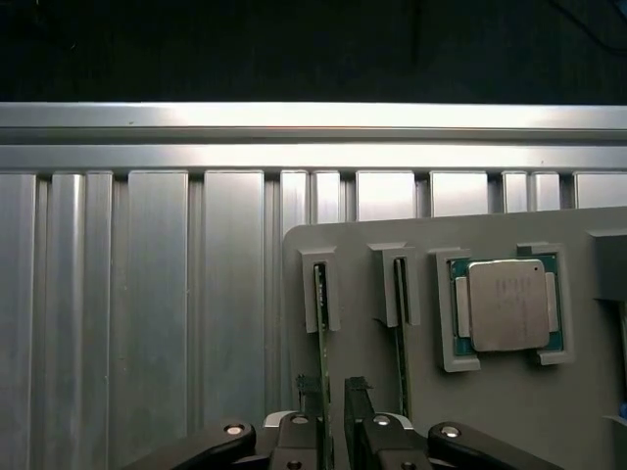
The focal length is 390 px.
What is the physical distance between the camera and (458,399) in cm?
19.0

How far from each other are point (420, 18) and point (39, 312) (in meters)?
1.206

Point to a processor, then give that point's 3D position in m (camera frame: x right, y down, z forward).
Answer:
(506, 305), at (0.091, 0.031, 0.180)

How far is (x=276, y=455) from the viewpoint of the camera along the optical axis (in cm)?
8.9

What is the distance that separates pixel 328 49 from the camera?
1075 millimetres

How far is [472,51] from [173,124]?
114.3 cm

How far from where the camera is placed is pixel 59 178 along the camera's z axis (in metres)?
0.200

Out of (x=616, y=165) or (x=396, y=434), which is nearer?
(x=396, y=434)

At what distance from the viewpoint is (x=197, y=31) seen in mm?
1064

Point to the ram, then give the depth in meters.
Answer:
(321, 323), 0.172 meters

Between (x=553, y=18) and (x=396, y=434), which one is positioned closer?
(x=396, y=434)

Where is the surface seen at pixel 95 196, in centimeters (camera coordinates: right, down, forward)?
(-11.4, -2.3, 20.1)

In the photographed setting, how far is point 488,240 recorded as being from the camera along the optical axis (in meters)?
0.197

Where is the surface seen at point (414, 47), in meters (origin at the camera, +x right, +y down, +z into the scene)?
(0.290, -0.545, 1.085)

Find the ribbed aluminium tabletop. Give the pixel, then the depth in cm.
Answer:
[146,312], 19.9 cm

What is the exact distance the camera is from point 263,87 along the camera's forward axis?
1061 mm

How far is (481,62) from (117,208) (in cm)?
117.4

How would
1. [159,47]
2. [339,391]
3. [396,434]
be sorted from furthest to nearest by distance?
1. [159,47]
2. [339,391]
3. [396,434]

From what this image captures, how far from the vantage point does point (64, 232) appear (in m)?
0.199

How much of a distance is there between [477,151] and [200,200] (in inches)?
5.95

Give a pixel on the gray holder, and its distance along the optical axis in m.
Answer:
(490, 410), 0.191 m
